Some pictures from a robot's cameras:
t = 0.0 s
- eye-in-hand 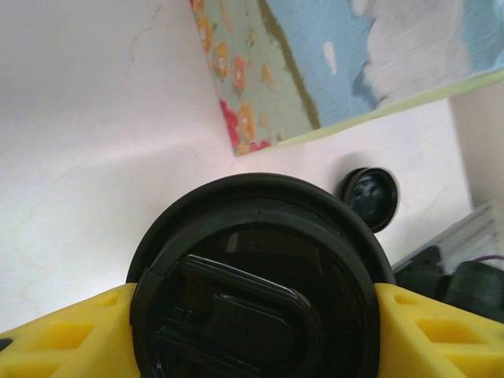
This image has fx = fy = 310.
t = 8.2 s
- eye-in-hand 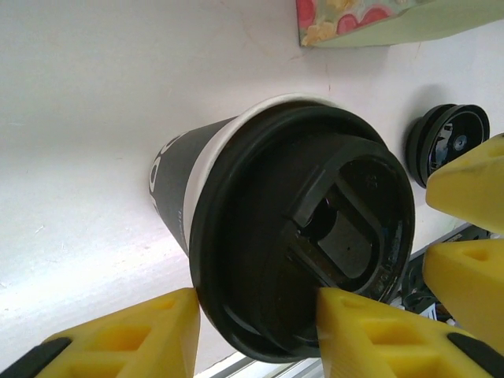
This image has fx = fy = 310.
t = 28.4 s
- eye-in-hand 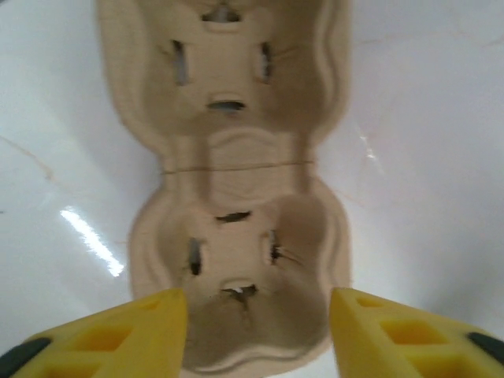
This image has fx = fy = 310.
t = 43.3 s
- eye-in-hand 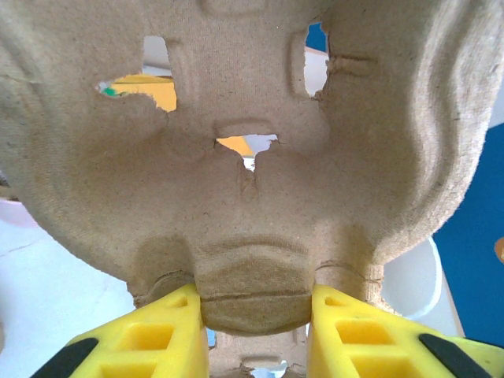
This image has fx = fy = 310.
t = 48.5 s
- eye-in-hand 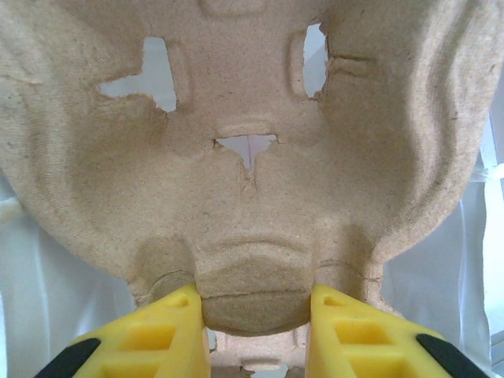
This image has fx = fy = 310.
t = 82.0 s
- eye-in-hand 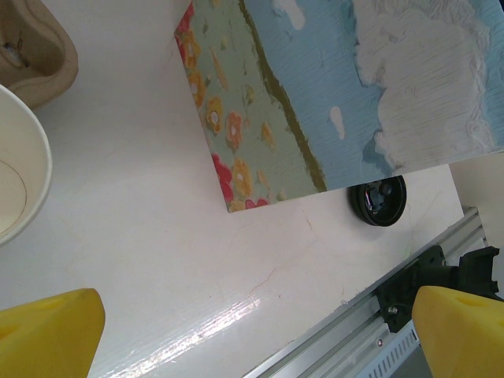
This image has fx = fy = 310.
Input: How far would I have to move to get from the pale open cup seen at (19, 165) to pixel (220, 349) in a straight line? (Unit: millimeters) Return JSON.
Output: {"value_mm": 238}
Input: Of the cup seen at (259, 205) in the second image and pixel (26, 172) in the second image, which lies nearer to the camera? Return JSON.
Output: {"value": "cup seen at (259, 205) in the second image"}
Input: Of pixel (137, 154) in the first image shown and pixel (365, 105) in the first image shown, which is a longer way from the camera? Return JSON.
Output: {"value": "pixel (137, 154) in the first image shown"}
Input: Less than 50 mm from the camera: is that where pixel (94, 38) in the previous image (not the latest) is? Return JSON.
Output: {"value": false}
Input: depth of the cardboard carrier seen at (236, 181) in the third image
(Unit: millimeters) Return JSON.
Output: {"value_mm": 138}
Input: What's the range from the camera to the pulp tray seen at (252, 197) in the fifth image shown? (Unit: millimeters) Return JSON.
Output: {"value_mm": 88}
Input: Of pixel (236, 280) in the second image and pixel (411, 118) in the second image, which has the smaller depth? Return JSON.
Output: {"value": "pixel (236, 280) in the second image"}
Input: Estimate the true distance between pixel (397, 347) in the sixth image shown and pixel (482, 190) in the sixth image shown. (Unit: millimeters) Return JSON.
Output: {"value_mm": 433}
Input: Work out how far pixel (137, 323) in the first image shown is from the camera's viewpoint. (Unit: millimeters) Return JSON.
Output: {"value_mm": 84}
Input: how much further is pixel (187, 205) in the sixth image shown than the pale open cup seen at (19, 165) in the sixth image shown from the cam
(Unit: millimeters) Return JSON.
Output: {"value_mm": 106}
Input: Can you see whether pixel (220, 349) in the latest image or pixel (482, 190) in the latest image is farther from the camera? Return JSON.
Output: {"value": "pixel (482, 190) in the latest image"}
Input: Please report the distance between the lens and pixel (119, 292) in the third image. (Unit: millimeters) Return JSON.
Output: {"value_mm": 194}
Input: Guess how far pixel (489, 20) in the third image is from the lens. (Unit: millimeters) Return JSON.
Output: {"value_mm": 219}
